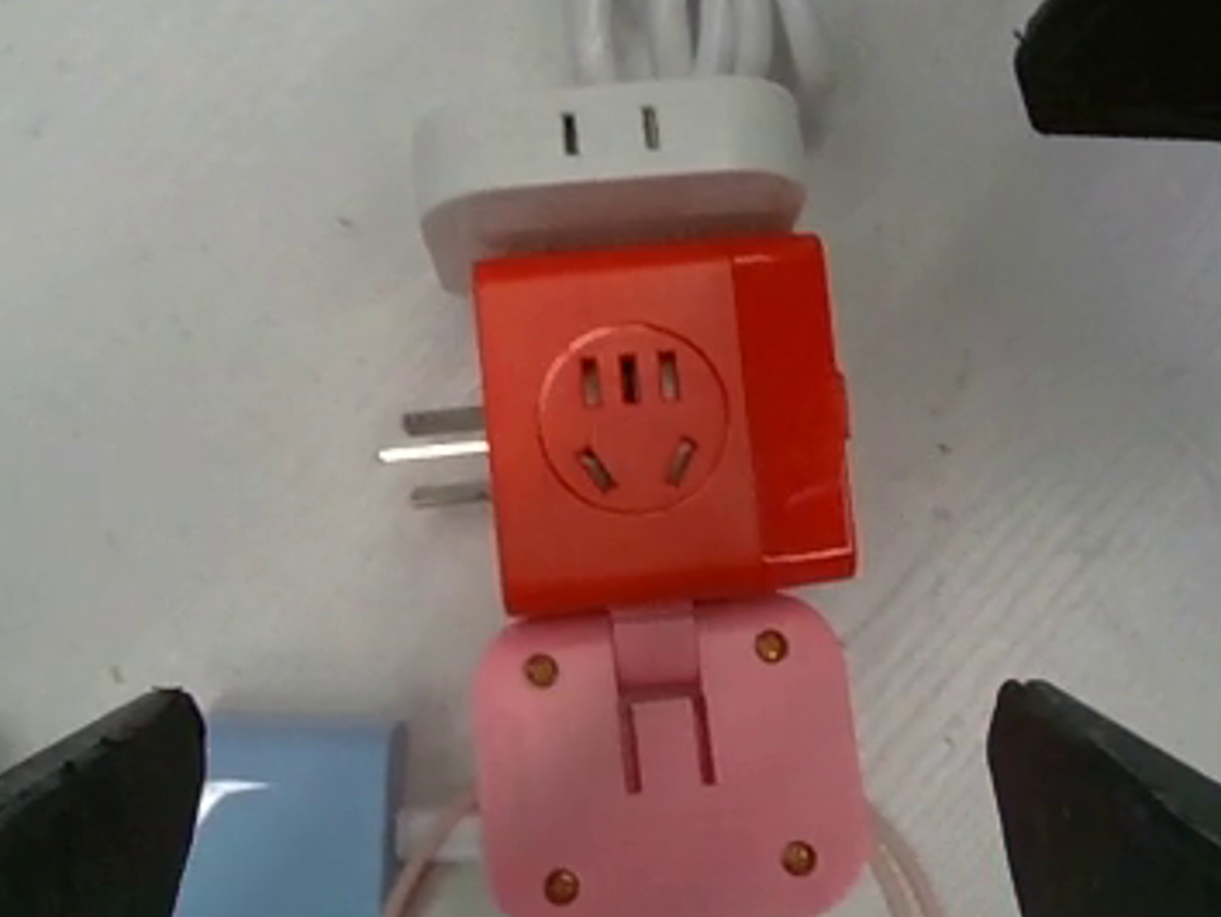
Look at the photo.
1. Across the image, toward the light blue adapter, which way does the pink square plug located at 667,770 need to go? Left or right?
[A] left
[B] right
A
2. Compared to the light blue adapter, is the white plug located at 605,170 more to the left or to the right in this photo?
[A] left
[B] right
B
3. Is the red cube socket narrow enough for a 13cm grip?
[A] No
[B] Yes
B
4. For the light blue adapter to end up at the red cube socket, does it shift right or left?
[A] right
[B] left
A
